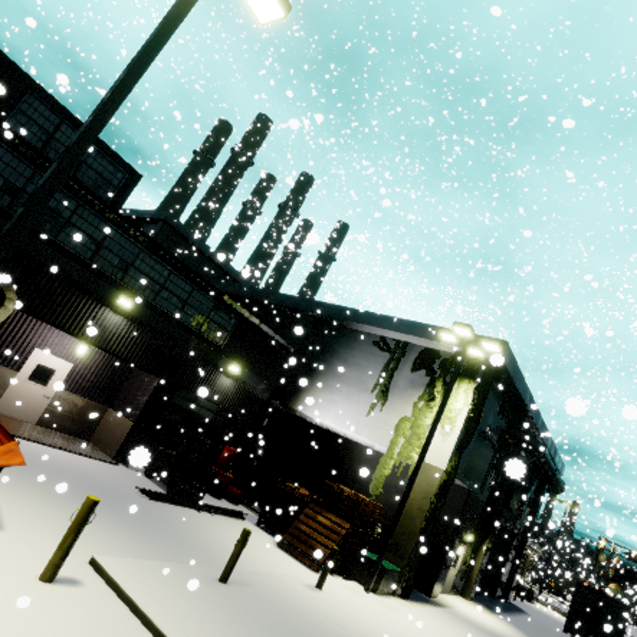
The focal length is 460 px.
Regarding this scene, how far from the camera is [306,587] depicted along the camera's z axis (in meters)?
12.4

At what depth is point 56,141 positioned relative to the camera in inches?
693

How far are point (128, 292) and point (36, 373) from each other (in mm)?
4434

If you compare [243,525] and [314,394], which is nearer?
[243,525]

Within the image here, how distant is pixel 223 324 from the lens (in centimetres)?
2058

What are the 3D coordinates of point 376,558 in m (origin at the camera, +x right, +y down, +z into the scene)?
(2.13, 8.76, 16.13)

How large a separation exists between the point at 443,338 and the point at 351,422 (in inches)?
240

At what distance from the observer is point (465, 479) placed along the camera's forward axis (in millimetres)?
19397

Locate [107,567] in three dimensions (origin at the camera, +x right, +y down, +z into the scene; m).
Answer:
(-3.66, 4.39, 8.13)

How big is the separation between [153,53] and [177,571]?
934cm

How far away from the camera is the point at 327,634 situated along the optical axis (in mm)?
9645

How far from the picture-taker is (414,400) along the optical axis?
20155mm

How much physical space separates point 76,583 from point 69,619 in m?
1.16

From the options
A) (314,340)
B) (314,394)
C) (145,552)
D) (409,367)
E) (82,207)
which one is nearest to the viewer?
(145,552)

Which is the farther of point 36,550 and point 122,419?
point 122,419

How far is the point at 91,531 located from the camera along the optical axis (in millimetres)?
9955

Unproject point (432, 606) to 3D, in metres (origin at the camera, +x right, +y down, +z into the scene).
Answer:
(4.62, 11.64, 17.67)

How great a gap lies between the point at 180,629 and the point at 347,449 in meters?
18.8

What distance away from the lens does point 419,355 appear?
21.1 metres

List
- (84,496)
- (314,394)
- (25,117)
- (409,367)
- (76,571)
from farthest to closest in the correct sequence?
(314,394) > (409,367) > (25,117) > (84,496) > (76,571)

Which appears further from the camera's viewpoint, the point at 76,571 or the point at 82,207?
the point at 82,207

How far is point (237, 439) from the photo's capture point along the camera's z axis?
22182mm

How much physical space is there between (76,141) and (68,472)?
10643 millimetres
